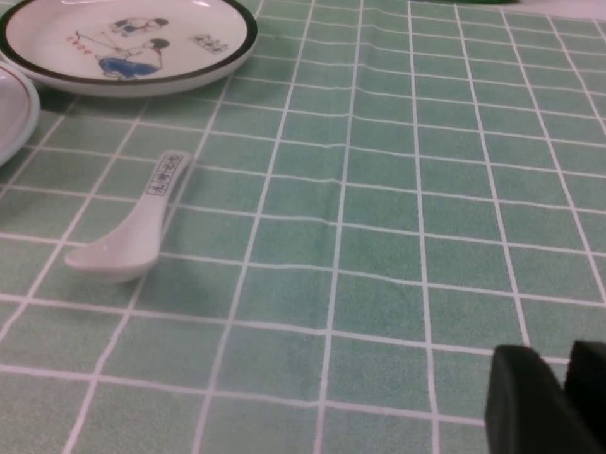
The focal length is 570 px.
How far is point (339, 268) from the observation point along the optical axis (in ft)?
1.02

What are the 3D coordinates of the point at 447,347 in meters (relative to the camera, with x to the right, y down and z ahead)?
(0.071, 0.059, 0.275)

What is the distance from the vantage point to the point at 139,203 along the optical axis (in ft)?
1.08

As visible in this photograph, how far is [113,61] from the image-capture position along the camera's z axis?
0.45 metres

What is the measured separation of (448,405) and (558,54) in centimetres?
39.7

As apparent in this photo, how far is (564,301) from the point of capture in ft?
0.98

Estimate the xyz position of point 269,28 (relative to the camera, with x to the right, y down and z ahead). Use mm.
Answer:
(-29, -180, 525)

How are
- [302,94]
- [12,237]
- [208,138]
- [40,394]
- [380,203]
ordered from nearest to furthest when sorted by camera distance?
[40,394] → [12,237] → [380,203] → [208,138] → [302,94]

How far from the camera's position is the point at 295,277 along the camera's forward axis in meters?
0.30

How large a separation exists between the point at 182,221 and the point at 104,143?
3.66 inches

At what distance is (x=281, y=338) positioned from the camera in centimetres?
27.5

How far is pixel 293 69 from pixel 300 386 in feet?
0.96

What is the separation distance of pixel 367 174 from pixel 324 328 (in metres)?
0.13

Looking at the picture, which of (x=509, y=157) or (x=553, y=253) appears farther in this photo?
(x=509, y=157)

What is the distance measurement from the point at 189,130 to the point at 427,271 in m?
0.19

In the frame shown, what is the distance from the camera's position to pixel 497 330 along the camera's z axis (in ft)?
0.93

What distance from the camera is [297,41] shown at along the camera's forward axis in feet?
1.67

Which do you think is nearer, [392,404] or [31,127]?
[392,404]

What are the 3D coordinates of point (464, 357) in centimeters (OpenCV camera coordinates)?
(7.8, 6.3, 27.2)

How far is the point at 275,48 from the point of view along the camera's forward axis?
0.50 m

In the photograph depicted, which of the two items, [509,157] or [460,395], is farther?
[509,157]

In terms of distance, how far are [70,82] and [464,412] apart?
0.32 meters

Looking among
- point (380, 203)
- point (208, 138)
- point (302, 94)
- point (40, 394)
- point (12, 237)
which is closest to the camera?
point (40, 394)
